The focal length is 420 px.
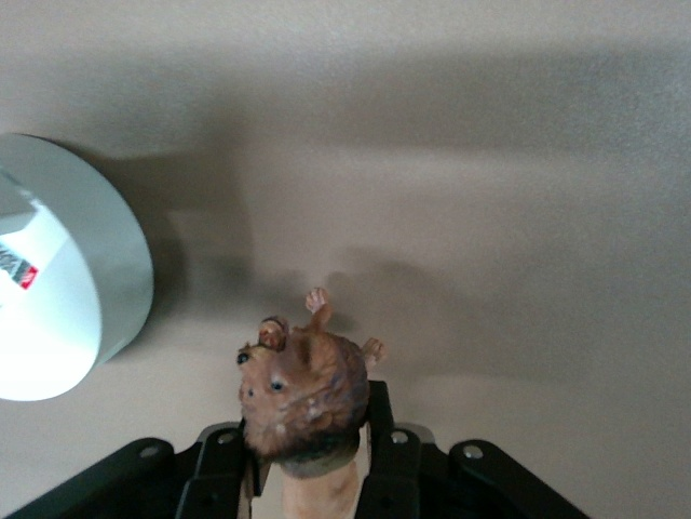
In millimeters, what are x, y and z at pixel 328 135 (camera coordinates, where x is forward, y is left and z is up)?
(164, 8, 50)

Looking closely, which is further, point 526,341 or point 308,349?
point 526,341

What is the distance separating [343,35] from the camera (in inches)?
5.92

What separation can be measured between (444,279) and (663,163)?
8.9 centimetres

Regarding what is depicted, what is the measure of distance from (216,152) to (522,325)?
0.148 metres

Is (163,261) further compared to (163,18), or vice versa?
(163,261)

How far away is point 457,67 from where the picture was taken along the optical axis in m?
0.148

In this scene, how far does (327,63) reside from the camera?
155 mm

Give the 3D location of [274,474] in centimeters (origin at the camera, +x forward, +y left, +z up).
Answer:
(23.4, 4.2, -11.8)

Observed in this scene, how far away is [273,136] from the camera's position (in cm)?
16.7

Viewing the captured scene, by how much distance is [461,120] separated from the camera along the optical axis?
154mm

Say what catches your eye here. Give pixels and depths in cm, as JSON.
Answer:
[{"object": "small orange-brown lion statue", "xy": [301, 395], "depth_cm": 10.4}]

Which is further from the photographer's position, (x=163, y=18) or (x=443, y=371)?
(x=443, y=371)

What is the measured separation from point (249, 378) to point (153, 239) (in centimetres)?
11.6

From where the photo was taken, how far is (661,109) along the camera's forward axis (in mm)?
143

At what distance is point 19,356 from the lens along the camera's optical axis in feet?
0.612

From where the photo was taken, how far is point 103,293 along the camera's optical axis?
168 mm

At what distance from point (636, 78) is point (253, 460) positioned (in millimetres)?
174
